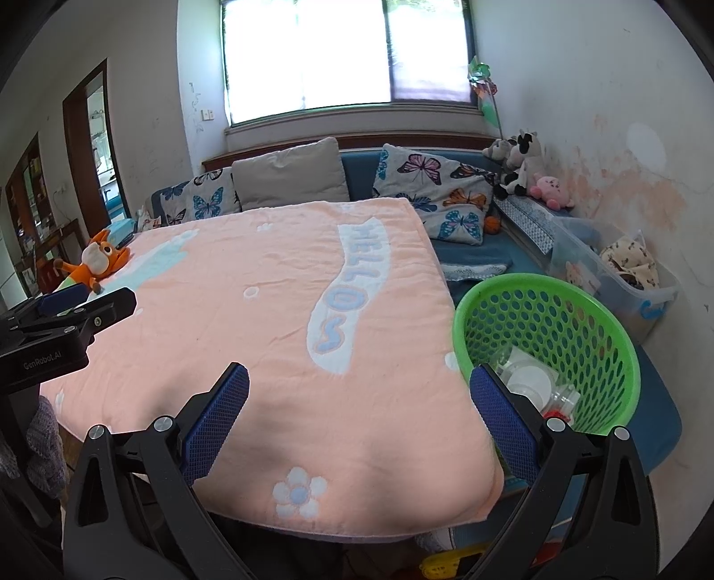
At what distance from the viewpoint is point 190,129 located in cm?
137.3

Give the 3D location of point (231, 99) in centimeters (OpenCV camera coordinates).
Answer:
(-108.8, -159.9, 174.8)

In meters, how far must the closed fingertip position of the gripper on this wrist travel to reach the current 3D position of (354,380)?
0.136

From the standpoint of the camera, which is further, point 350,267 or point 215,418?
point 350,267

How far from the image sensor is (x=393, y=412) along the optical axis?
0.222 m

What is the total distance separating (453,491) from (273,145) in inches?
78.81

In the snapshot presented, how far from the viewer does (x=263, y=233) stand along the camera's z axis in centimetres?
58.5

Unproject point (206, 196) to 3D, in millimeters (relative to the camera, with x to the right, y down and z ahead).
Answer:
(-859, -516, 1314)

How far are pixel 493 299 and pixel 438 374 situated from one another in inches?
6.82

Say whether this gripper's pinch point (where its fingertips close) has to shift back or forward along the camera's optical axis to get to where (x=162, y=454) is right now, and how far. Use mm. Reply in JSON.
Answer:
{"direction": "back", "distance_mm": 83}

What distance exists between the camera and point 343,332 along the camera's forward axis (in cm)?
31.2

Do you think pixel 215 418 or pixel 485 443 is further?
pixel 485 443

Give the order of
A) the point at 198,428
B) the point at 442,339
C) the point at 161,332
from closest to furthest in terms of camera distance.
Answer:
the point at 198,428
the point at 442,339
the point at 161,332

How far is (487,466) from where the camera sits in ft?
0.553

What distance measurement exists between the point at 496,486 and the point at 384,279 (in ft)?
0.993

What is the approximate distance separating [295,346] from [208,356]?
110 mm

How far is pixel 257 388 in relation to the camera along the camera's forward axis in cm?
24.9

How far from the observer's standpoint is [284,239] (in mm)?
541

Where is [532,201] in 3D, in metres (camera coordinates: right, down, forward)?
(0.778, -0.387, 1.020)

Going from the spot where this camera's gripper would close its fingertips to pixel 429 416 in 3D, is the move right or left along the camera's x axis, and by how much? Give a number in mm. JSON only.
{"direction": "right", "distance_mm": 59}

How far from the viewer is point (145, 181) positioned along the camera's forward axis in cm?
148.5

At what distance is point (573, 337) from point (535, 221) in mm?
800

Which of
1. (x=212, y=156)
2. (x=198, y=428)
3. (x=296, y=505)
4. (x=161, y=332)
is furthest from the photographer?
(x=212, y=156)

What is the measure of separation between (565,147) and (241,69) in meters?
2.380

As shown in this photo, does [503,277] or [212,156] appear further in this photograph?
[212,156]

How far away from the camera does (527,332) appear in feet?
1.297

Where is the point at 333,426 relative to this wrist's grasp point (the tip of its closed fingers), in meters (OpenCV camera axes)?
(-0.024, 0.082, 0.085)
